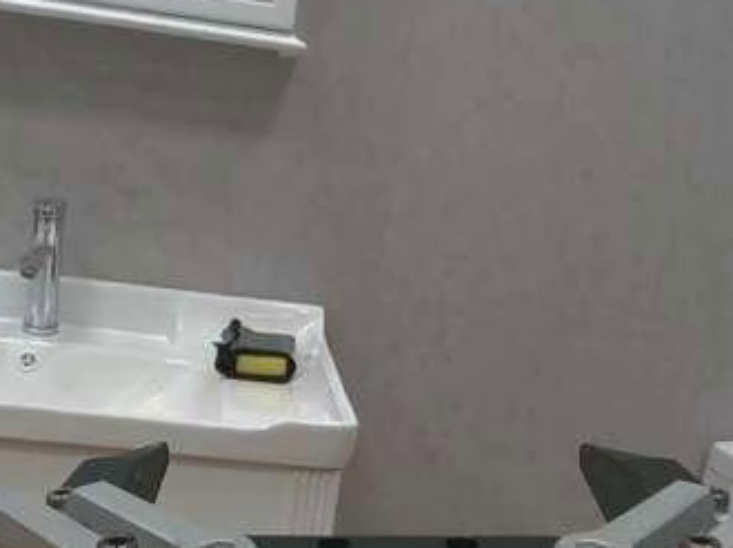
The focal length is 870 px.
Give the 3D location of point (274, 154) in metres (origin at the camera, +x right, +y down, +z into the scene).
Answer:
(-0.135, -0.175, 1.240)

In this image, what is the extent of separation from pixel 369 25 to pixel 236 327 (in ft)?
1.546

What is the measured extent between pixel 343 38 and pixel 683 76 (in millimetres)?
520

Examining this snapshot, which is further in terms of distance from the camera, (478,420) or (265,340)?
(478,420)

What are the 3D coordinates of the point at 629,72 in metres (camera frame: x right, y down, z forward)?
(0.394, -0.304, 1.291)

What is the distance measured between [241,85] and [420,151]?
0.280 meters

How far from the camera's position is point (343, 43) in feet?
4.016

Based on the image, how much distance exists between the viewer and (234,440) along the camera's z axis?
2.706ft

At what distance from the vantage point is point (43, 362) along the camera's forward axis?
112.4 centimetres

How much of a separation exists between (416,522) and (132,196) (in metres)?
0.679

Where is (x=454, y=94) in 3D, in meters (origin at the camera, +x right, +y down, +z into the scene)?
(0.128, -0.265, 1.261)

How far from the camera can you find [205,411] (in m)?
1.026

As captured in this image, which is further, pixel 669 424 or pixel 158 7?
pixel 669 424

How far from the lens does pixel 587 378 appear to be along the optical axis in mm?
1374

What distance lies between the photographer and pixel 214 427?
81.7cm

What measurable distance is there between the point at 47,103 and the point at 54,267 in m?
0.234

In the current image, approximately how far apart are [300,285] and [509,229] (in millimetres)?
328

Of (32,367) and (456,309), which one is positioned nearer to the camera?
(32,367)

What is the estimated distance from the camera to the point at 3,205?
3.927 ft

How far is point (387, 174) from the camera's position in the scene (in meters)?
1.270

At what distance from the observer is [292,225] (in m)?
1.264
